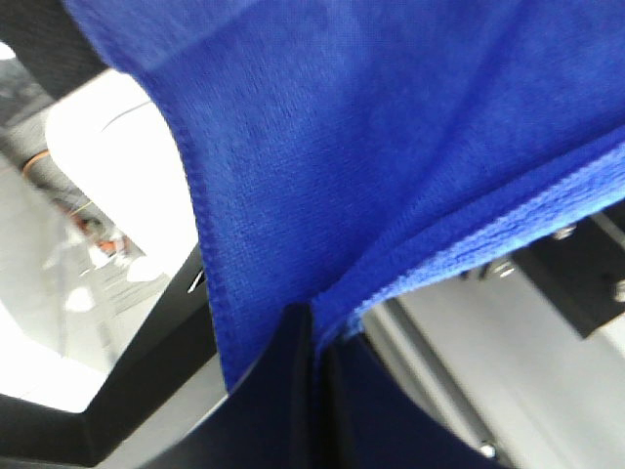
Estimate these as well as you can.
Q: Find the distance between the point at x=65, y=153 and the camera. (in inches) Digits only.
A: 15.8
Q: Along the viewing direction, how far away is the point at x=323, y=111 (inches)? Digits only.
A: 5.5
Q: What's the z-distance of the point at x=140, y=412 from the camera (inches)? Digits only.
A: 9.9
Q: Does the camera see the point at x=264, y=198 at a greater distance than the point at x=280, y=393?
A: Yes
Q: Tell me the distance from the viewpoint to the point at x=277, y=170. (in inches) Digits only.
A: 5.4
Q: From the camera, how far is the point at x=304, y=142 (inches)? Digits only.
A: 5.5
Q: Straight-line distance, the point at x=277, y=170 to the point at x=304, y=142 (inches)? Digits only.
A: 0.4
